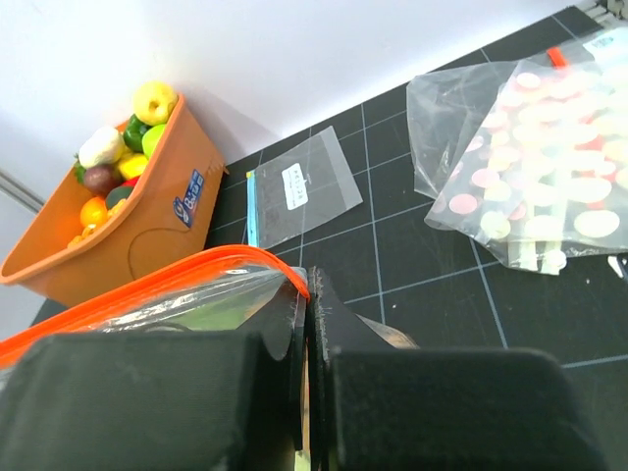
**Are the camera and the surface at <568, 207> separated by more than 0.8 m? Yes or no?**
No

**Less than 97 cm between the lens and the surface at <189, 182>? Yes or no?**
Yes

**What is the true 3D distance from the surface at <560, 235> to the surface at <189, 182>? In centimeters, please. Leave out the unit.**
50.4

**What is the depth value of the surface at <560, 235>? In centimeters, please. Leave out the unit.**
33.9

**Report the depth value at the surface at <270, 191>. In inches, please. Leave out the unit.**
25.4

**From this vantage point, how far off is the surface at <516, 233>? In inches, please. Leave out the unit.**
13.9

